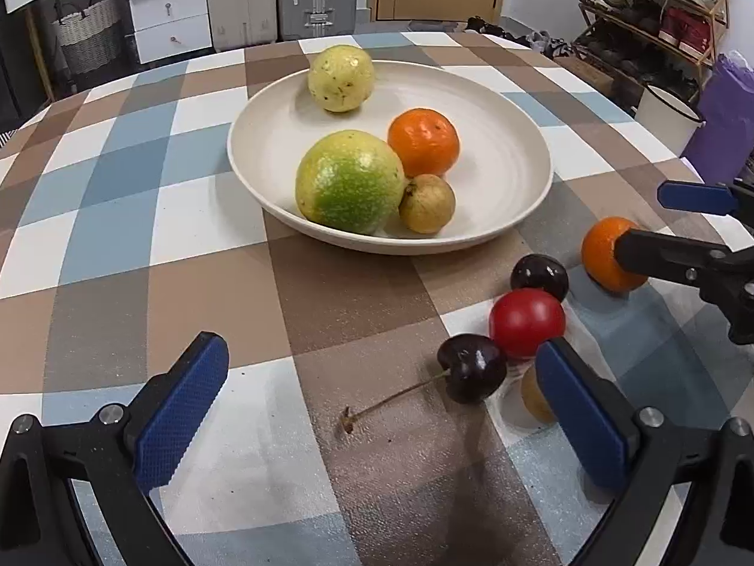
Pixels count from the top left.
If the red tomato seen at column 526, row 322 were nudged slightly to the right from the camera's view, would the red tomato seen at column 526, row 322 and the yellow fruit seen at column 341, row 78 end up further apart or closer together?
[A] closer together [B] further apart
[B]
If this picture were rotated 180 degrees, would the red tomato seen at column 526, row 322 end up to the right or left of the yellow fruit seen at column 341, row 78?
[A] left [B] right
[A]
If the screen darkens row by row starting at the bottom, which of the yellow fruit seen at column 341, row 78 or the green-yellow fruit seen at column 350, row 181 goes dark first?
[A] the yellow fruit [B] the green-yellow fruit
[B]
